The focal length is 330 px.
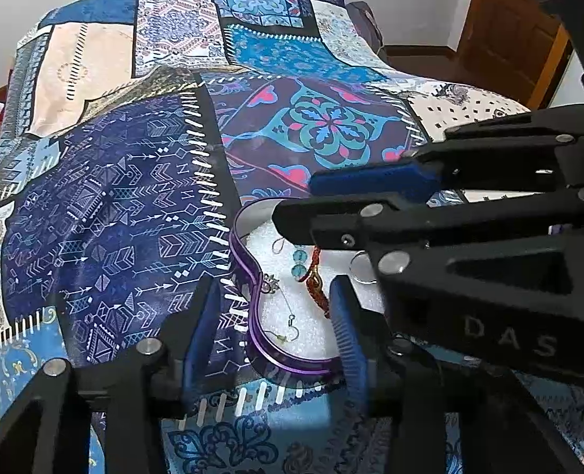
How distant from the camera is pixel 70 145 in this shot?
241mm

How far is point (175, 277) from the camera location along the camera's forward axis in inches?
7.07

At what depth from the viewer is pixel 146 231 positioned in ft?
0.634

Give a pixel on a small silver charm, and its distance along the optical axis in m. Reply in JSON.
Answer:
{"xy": [268, 284], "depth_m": 0.163}

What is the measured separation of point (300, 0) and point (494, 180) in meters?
0.729

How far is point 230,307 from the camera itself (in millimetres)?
170

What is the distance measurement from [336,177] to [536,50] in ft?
6.416

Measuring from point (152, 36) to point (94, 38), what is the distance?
113 mm

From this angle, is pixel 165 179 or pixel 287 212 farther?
pixel 165 179

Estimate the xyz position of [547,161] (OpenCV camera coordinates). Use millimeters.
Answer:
(86, -22, 82)

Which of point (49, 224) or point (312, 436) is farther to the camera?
point (49, 224)

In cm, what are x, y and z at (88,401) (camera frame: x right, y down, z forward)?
(-5.1, 4.4, 6.4)

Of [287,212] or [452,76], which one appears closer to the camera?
[287,212]

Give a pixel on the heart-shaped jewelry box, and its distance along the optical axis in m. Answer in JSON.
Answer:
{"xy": [254, 305], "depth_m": 0.154}

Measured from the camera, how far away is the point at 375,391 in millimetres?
71

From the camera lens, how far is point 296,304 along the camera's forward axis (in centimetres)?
15.8

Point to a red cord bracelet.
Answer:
(316, 280)

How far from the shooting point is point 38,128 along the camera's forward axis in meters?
0.319

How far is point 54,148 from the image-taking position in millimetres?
244

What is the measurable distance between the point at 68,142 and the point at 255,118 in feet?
0.591

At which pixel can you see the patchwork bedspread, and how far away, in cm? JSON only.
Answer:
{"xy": [126, 200], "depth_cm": 20.6}
